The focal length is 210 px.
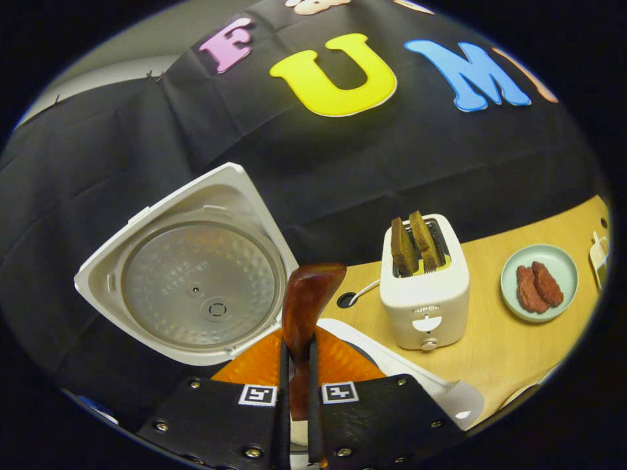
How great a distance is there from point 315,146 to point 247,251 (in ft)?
1.594

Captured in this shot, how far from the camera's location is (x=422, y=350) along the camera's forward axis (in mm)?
280

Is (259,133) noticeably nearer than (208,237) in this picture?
No

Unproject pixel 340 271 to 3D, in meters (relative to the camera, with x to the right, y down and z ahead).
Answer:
(0.012, 0.018, 0.090)

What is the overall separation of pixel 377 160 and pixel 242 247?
0.491 meters

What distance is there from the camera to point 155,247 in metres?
0.151

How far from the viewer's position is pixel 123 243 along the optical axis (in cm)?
12.8

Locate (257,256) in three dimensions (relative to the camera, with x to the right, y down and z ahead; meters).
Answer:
(-0.058, 0.025, 0.213)

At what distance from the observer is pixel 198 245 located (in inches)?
7.01

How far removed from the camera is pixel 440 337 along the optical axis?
0.801 ft

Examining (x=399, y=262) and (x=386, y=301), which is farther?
(x=399, y=262)

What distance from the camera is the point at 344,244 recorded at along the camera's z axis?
700mm

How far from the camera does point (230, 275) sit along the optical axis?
20.5cm

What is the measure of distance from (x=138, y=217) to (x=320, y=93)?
1.928 feet

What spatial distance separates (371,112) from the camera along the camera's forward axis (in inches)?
18.42

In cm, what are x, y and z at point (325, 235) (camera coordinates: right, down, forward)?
(4.1, 0.4, 70.4)

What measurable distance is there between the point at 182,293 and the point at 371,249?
59.8 cm

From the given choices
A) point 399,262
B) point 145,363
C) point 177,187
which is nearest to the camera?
point 399,262

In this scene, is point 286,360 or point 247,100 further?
point 247,100

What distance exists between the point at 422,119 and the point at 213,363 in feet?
2.455

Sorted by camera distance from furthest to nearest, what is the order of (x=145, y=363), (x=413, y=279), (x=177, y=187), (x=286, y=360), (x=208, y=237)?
(x=177, y=187) → (x=145, y=363) → (x=413, y=279) → (x=208, y=237) → (x=286, y=360)

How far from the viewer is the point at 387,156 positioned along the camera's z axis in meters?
0.523

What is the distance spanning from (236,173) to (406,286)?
245mm
